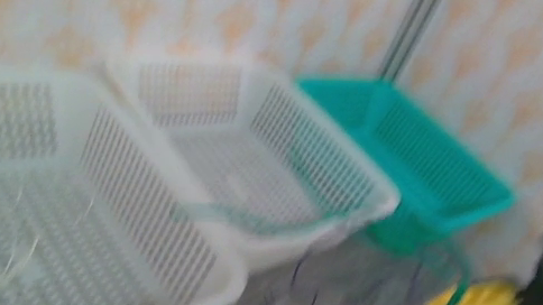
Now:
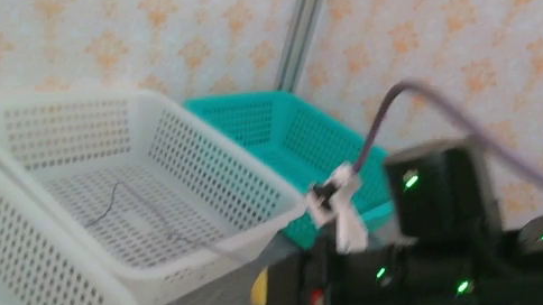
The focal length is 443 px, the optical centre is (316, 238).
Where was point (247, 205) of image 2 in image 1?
[339, 189]
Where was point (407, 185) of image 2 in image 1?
moved
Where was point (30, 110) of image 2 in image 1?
[161, 69]
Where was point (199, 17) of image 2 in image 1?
out of view
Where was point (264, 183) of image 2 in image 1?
[360, 171]
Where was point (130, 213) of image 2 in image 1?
[231, 178]
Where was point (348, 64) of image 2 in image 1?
[457, 63]
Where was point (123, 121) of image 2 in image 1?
[236, 89]
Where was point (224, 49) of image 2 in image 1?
[339, 32]
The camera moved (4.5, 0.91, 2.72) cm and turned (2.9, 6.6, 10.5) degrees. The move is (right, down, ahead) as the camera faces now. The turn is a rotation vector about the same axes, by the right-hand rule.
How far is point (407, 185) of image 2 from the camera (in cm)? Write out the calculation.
In image 1: it moved, so can't triangulate
Estimated depth ≈ 29.3 cm
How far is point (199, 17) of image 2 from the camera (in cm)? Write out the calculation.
In image 1: out of view, so can't triangulate
Estimated depth ≈ 66.8 cm
